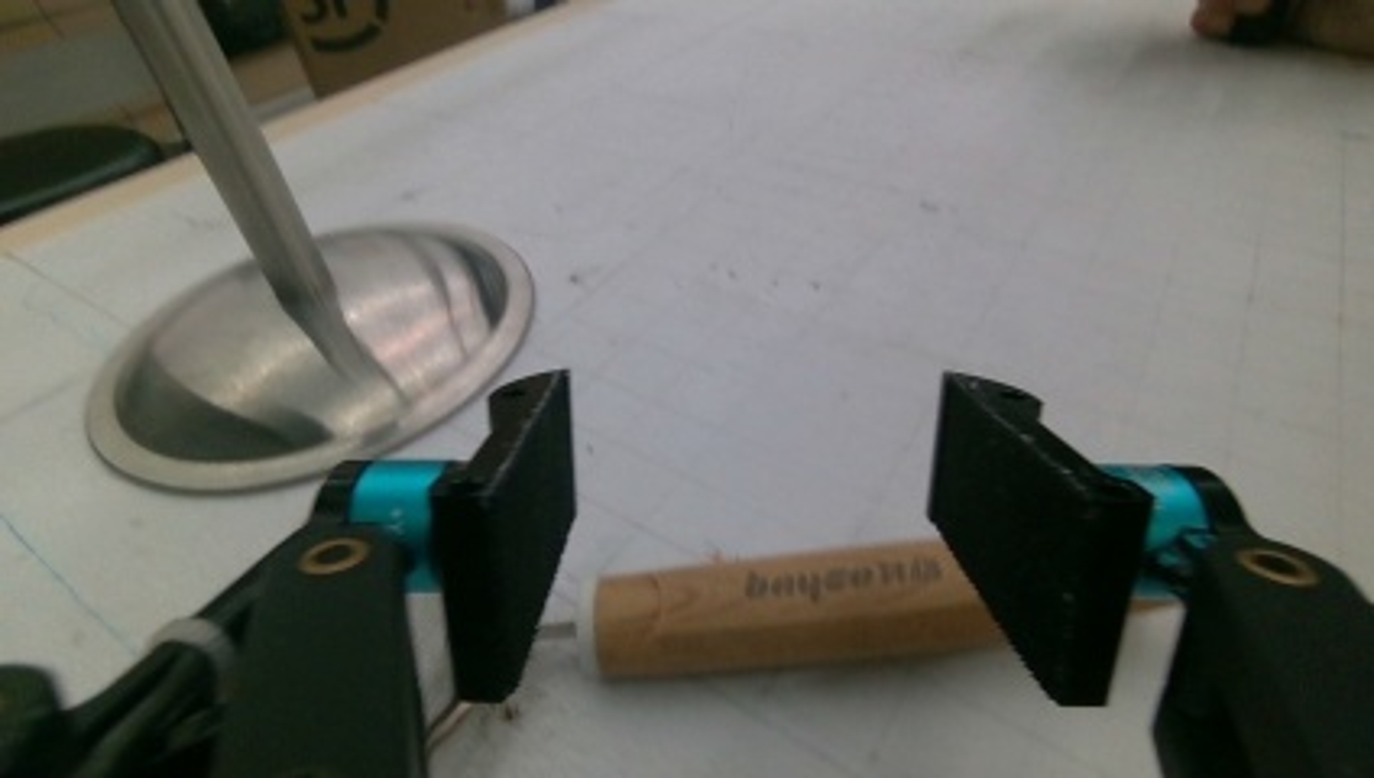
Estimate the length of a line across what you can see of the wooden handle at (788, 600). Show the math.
Real span ≈ 2.1 cm
Endpoints: (784, 558), (794, 661)
Span in the image = √((794 - 784)² + (661 - 558)²) = 103 px
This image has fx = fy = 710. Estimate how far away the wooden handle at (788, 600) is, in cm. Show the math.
Distance from the camera = focal length · real span / span in the image = 710 · 2.1 / 103 = 14.5 cm
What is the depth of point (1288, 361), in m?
0.21
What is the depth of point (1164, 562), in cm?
7.4
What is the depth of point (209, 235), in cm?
31.9
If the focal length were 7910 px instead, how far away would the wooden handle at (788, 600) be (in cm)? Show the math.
Distance from the camera = focal length · real span / span in the image = 7910 · 2.1 / 103 = 161.3 cm
